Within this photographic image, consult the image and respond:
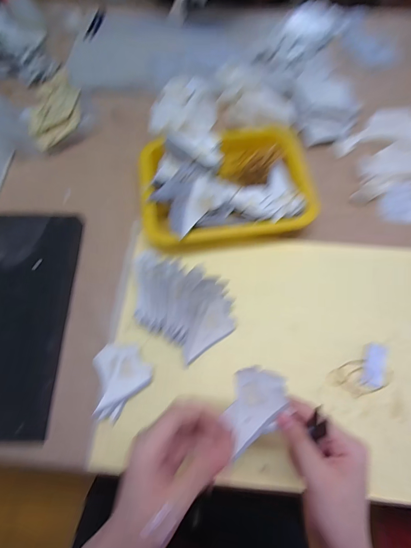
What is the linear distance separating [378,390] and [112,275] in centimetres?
38.3

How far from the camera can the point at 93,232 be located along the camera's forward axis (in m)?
0.44

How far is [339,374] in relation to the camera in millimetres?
356

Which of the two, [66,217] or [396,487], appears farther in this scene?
[66,217]

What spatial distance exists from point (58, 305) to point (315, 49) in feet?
2.37

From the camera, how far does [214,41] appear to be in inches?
23.81

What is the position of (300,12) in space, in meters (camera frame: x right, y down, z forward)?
(0.209, -0.577, 0.620)

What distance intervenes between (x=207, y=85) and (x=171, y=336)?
490mm

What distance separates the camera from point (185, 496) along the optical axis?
7.76 inches

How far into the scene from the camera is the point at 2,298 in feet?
1.27

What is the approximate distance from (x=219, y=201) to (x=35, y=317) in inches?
11.81

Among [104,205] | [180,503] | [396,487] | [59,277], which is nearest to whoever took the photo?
[180,503]

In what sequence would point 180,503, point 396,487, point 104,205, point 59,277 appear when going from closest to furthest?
point 180,503 < point 396,487 < point 59,277 < point 104,205

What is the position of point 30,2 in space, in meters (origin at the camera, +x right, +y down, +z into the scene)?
(-0.359, -0.555, 0.575)

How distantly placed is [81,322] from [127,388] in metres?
0.11

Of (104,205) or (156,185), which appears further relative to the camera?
(104,205)

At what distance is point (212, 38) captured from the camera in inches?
24.03

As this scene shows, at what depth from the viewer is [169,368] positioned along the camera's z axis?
35.9 cm

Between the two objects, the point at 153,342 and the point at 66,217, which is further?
the point at 66,217

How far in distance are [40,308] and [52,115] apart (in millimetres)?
355

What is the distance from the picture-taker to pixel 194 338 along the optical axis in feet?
1.18

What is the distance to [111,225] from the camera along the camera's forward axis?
449mm

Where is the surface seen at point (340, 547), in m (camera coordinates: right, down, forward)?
(0.107, 0.217, 0.223)
